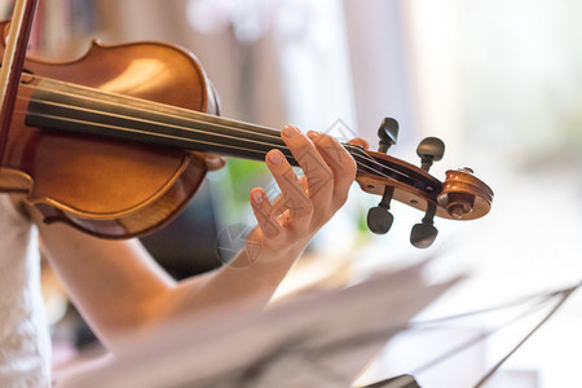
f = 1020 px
object width the black peg at (382,214)	1.9 cm
distance from camera to the violin scroll at (418,186)	81.0 cm
depth reading for the black peg at (382,214)	78.2 cm
